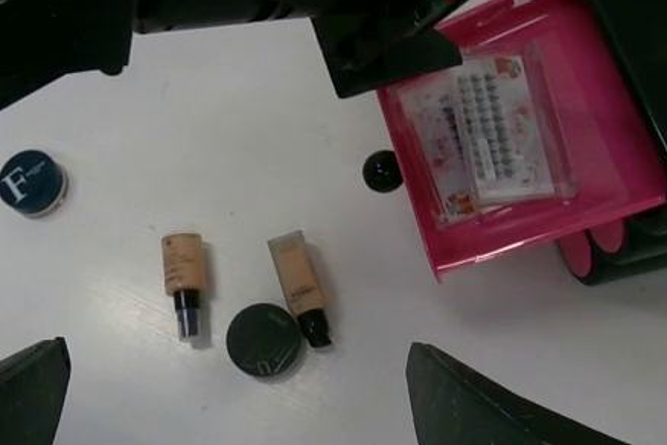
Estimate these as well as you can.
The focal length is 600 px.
1. how much left or right till im lined up with the bottle at x=290, y=250
Give it in inches.
Right: 1.3 inches
2. How far ahead of the fingertips is the bottle at x=290, y=250, measured along the gripper's pointing direction, in inches?
Approximately 10.5 inches
